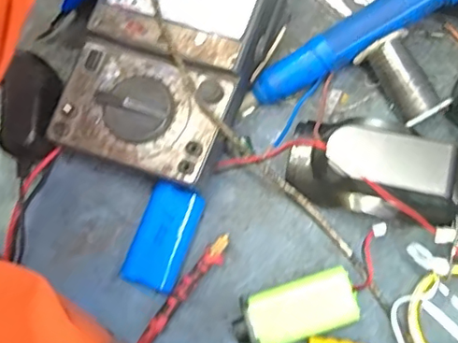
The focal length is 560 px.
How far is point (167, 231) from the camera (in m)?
0.370
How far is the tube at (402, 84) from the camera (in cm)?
39.7
